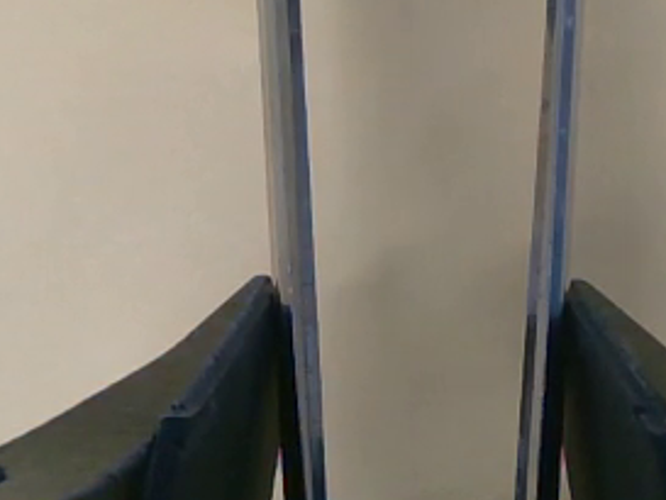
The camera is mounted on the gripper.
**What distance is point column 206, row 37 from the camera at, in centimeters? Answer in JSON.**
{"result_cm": 18.2}

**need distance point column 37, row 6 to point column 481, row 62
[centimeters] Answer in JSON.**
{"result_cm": 8.5}

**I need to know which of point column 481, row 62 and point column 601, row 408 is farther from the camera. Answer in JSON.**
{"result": "point column 481, row 62"}

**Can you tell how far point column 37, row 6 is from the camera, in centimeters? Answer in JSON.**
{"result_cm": 18.5}

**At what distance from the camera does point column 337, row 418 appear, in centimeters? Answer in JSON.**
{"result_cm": 18.3}

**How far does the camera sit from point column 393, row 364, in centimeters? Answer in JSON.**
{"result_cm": 18.1}

